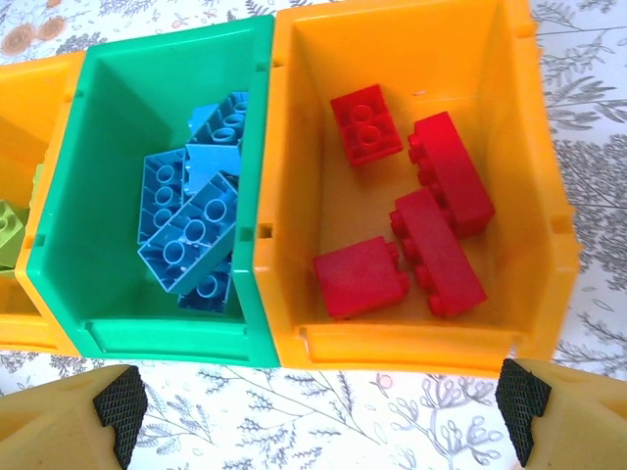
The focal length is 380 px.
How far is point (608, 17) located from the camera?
239 mm

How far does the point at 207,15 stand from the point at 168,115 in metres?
0.118

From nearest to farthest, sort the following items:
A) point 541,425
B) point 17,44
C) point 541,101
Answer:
point 541,425 < point 541,101 < point 17,44

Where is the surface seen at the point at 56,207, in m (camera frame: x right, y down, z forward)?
(-0.135, -0.014, 0.196)

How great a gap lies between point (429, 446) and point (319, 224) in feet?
0.439

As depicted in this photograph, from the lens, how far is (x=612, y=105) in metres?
0.222

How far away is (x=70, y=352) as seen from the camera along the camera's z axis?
0.728 feet

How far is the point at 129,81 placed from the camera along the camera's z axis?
0.241 metres

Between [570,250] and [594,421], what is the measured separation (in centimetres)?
8.7

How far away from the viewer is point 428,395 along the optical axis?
0.200m

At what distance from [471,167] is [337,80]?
0.316 feet

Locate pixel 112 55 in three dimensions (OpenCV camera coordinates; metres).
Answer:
(-0.120, -0.106, 0.223)

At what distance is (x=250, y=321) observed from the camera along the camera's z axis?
0.580ft

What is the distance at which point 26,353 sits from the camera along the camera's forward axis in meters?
0.269

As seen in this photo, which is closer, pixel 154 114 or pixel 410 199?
pixel 410 199

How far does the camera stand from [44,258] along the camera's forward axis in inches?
7.41

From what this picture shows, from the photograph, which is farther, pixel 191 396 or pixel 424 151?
pixel 191 396

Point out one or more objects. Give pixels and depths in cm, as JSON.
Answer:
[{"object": "green bin", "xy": [69, 196], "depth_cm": 20.2}]
